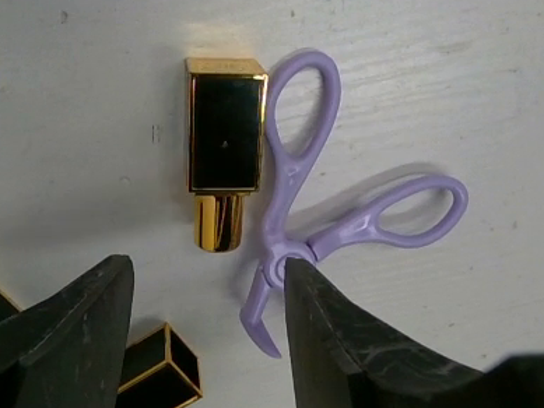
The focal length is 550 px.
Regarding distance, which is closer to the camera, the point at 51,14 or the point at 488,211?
the point at 51,14

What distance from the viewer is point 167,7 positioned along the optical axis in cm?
16.5

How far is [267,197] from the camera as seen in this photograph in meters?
0.194

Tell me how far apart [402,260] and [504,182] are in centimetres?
4.8

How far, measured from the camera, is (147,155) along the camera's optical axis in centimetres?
18.3

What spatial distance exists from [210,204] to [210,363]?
83mm

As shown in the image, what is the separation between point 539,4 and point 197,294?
15.5 centimetres

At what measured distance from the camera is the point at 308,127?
18.8cm

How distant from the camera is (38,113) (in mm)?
170

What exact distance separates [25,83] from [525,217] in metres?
0.190

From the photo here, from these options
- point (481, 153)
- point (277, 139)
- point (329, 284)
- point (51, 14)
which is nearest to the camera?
point (329, 284)

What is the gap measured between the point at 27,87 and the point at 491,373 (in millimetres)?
162

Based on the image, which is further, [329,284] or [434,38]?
[434,38]

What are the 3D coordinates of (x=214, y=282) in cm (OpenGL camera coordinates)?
(-2.2, -3.0, -20.9)

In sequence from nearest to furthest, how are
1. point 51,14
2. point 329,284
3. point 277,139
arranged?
1. point 329,284
2. point 51,14
3. point 277,139

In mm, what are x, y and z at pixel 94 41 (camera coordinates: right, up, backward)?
(-54, 50, -164)

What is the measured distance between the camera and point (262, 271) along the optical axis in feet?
0.629

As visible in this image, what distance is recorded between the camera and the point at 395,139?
0.198 m

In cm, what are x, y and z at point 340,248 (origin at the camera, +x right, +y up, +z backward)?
(2.6, -1.7, -21.3)

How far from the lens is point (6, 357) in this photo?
0.077 metres

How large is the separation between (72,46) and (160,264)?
0.271 feet

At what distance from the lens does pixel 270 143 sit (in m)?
0.183

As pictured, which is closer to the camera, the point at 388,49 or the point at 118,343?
the point at 118,343
